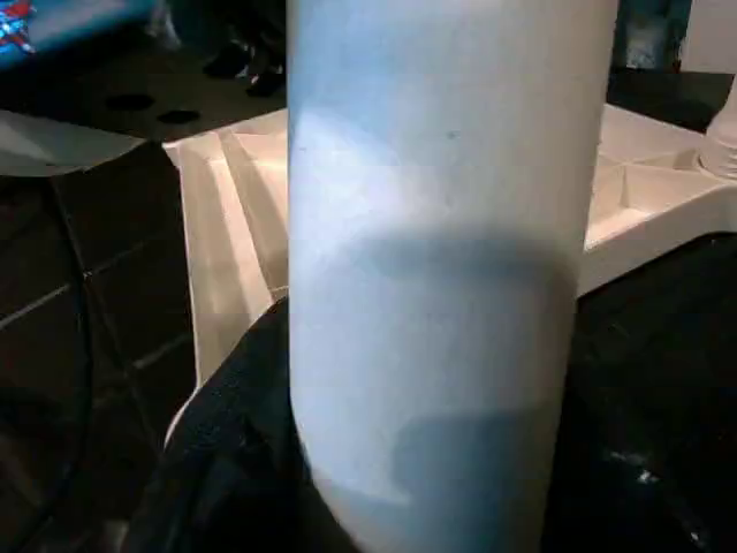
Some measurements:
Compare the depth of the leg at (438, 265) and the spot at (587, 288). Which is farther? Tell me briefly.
The more distant is the spot at (587, 288).
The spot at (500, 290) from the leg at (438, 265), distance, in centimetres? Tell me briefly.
Just about 0.9 centimetres.
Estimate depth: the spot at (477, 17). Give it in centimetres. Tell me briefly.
5.2 centimetres or so.
